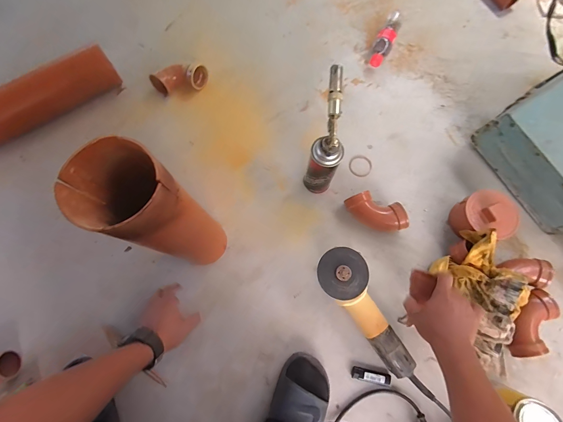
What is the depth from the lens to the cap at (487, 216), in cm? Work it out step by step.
Opposite edges: (448, 217), (519, 217)
Real size across the line of sight ≈ 16.1 cm
Size in the image = 519 - 448 = 71 px
Focal length ≈ 280 px
Distance from the camera = focal length × real size / size in the image = 280 × 16.1 / 71 = 63.5 cm
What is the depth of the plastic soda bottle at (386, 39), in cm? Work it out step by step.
Opposite edges: (398, 11), (372, 67)
Real size across the line of sight ≈ 17.7 cm
Size in the image = √((398 - 372)² + (67 - 11)²) = 62 px
Distance from the camera = focal length × real size / size in the image = 280 × 17.7 / 62 = 79.9 cm
